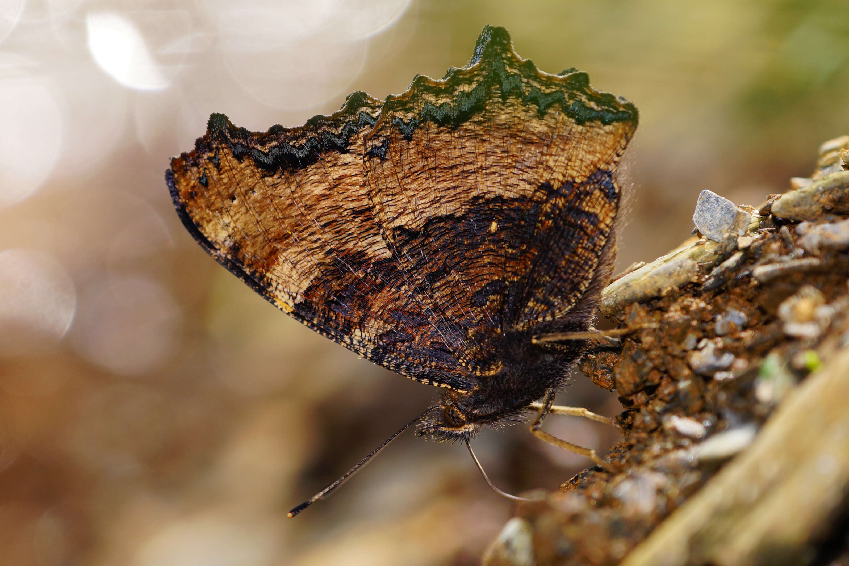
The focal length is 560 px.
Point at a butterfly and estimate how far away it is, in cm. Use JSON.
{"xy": [430, 226], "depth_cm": 4.9}
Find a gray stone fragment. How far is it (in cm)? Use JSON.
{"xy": [719, 217], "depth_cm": 4.5}
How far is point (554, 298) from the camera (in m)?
0.05
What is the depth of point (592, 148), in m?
0.05
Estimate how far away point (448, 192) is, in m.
0.05
